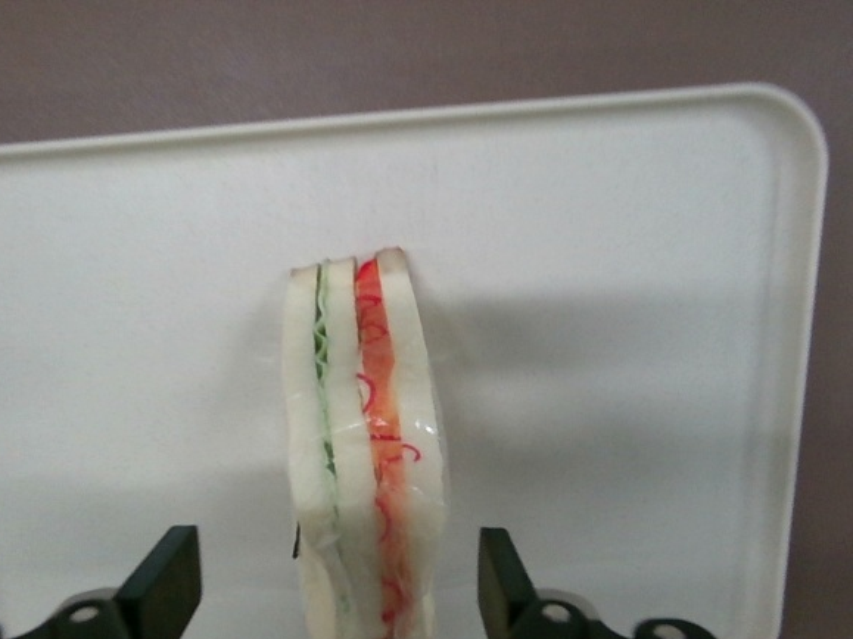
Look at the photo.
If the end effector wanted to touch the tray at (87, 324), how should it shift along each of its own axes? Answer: Left 4.3 inches, up 2.2 inches, forward 3.2 inches.
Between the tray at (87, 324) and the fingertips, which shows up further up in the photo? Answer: The tray at (87, 324).
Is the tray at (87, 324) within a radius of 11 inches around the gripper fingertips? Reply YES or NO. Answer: YES.
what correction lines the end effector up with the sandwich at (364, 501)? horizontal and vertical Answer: Right 0.2 inches, up 0.3 inches.
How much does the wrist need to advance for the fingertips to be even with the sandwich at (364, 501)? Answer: 0.5 inches.
